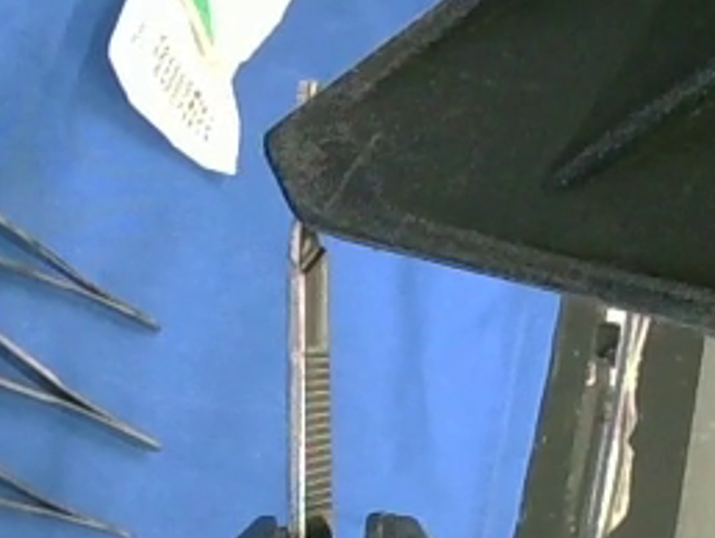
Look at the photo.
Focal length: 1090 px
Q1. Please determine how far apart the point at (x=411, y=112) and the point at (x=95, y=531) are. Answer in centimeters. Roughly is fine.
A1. 18

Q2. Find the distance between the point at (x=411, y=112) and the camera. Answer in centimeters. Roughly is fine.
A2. 13

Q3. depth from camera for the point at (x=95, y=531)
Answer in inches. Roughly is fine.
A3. 11

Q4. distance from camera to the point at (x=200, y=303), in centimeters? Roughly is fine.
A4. 30

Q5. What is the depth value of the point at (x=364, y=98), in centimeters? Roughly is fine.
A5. 13

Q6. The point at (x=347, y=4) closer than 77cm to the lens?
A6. yes

